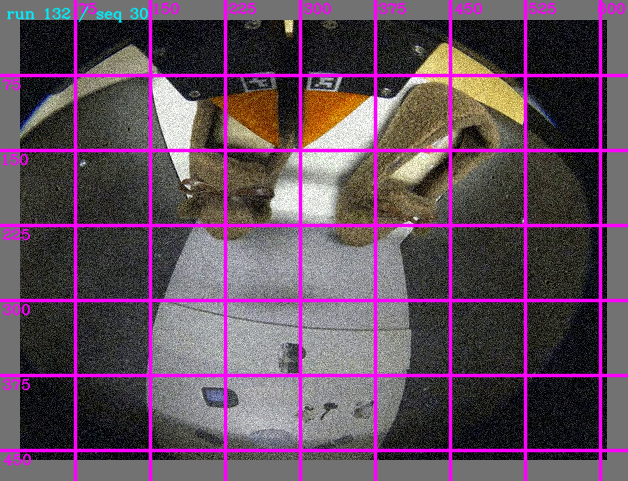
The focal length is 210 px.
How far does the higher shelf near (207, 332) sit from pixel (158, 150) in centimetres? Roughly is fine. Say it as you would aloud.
twenty-six centimetres
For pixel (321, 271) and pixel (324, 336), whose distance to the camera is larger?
pixel (321, 271)
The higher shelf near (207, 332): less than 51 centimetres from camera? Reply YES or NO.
YES
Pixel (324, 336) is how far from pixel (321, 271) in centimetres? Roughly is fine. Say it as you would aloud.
ten centimetres
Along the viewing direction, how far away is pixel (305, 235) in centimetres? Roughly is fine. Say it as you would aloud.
thirty-one centimetres
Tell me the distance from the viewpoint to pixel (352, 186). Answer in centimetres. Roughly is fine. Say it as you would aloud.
nineteen centimetres
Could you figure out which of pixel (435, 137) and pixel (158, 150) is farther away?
pixel (158, 150)
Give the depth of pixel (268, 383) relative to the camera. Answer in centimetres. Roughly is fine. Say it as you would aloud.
nineteen centimetres
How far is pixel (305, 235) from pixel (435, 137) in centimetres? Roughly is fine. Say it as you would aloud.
twenty-four centimetres
